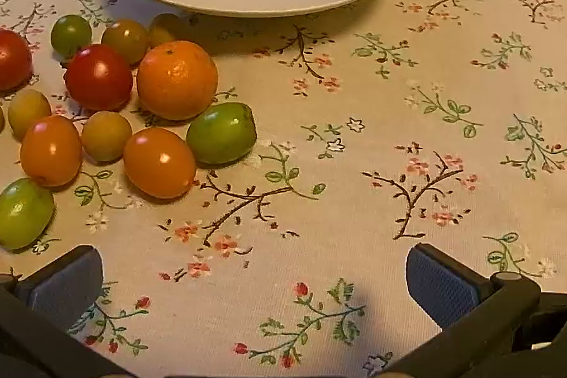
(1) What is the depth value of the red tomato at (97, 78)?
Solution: 0.24 m.
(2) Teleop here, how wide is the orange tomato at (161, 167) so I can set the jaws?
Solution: 0.04 m.
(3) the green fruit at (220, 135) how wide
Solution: 0.03 m.
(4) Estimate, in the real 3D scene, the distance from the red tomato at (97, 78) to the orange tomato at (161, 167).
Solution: 0.07 m.
